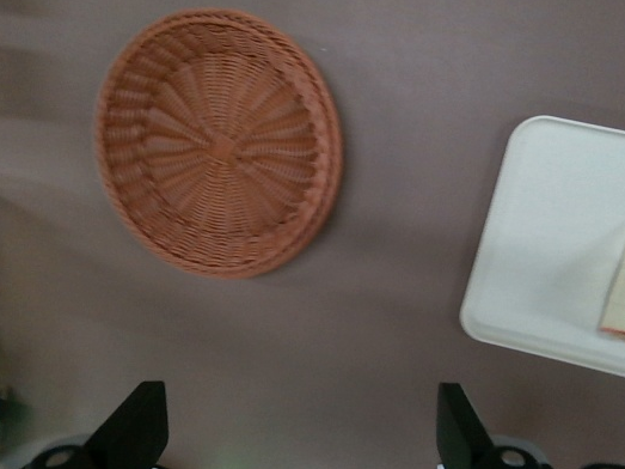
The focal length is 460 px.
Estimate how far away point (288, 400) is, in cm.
63.0
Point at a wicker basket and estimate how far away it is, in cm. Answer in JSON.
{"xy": [219, 141], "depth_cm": 55.0}
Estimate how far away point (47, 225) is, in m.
0.64
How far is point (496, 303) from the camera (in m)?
0.55
